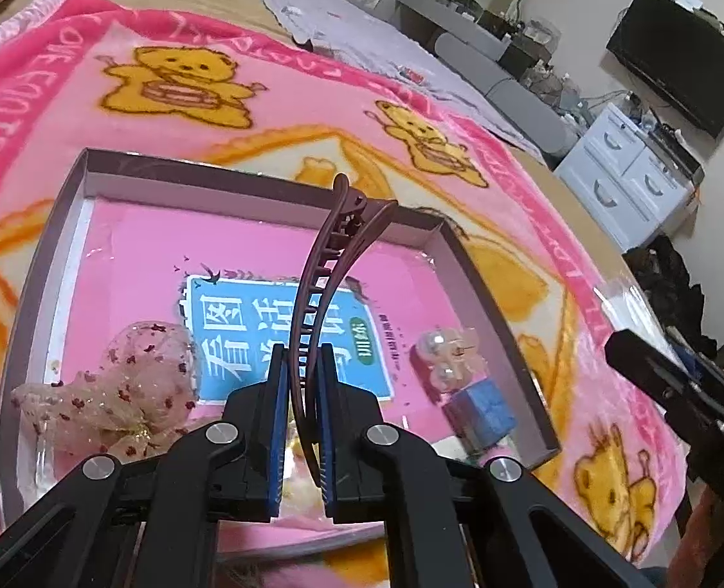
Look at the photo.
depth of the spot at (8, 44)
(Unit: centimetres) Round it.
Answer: 23 centimetres
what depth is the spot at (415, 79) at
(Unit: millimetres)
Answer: 808 millimetres
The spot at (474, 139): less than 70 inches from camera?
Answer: yes
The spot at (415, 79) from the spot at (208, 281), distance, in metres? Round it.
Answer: 0.79 metres
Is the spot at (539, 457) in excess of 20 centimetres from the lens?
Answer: yes
